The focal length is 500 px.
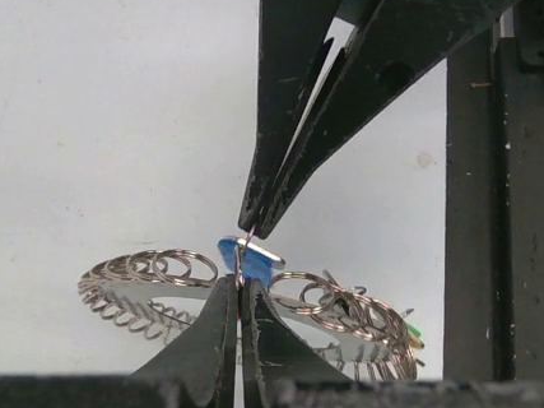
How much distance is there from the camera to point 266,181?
157 millimetres

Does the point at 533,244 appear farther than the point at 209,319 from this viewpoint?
Yes

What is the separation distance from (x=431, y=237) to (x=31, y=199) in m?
0.326

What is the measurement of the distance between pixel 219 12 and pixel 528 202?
0.310 metres

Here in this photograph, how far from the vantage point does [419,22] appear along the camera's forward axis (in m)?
0.107

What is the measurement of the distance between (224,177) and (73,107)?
16.5cm

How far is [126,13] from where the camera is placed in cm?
48.5

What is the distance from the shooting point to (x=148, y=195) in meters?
0.403

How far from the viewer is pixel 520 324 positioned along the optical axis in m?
0.329

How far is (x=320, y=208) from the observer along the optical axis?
38.1 centimetres

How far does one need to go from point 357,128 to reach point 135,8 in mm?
421

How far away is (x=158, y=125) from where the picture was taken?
0.429 metres

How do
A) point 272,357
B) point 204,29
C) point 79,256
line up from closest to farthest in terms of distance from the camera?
point 272,357
point 79,256
point 204,29

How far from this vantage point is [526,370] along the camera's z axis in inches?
12.50

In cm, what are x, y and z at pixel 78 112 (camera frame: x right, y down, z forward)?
(-17.5, -8.2, 44.5)

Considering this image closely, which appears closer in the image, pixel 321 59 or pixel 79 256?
pixel 321 59

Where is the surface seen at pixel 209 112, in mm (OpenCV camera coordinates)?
(-54, -77, 428)
